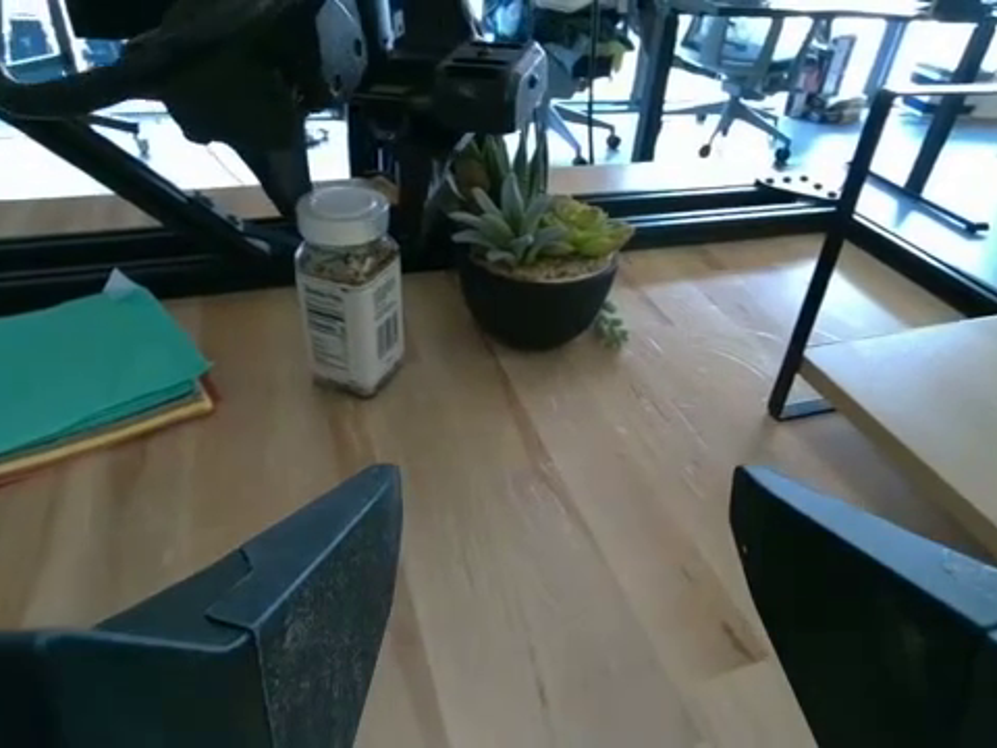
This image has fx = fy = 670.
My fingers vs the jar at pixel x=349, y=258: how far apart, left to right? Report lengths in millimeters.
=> For the jar at pixel x=349, y=258: 90 millimeters left.
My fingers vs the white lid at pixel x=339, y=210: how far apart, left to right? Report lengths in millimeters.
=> For the white lid at pixel x=339, y=210: 92 millimeters left.
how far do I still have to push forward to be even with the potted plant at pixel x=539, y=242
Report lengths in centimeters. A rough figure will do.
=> Around 29 centimeters forward.
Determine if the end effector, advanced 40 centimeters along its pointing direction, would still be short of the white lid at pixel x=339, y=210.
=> no
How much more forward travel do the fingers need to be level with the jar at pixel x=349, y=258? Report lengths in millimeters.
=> About 242 millimeters along the axis.
